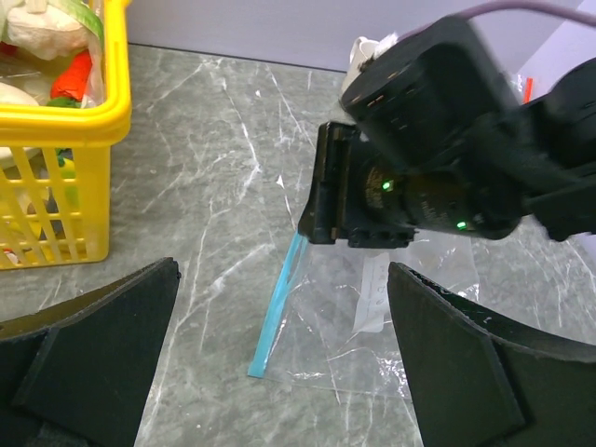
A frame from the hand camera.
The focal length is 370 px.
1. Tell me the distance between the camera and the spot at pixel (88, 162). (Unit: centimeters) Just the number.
24.9
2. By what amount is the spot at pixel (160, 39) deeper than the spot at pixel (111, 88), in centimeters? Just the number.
41.2
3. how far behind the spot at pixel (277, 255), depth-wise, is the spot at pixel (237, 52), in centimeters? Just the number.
21.6
